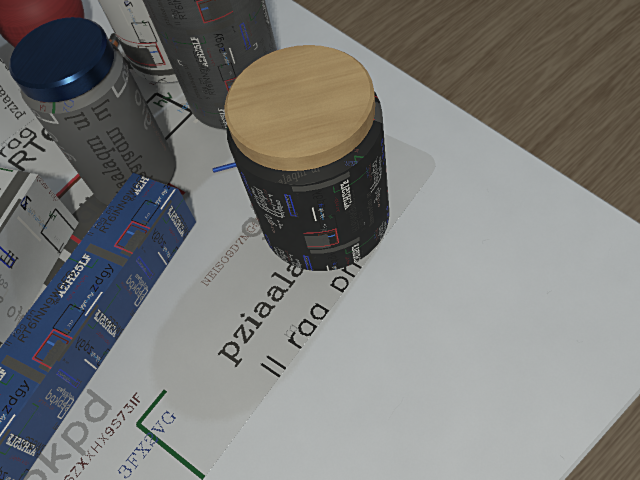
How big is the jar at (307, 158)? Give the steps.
Real size ≈ 14.0 cm
Endpoints: (298, 46), (317, 270)
Apparent size = √((317 − 298)² + (270 − 46)²) = 225 px
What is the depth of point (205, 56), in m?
0.433
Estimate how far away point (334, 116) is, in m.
0.332
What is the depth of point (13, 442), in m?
0.360
